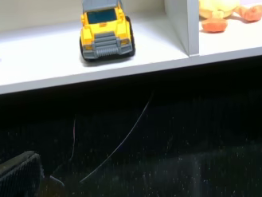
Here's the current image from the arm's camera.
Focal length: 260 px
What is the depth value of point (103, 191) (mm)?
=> 276 mm
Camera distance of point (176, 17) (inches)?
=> 13.1 in
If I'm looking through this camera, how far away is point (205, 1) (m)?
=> 0.341 m
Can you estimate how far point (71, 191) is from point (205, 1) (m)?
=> 0.289 m
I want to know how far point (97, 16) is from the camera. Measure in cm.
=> 29.3 cm
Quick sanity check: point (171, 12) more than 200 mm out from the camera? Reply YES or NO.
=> YES
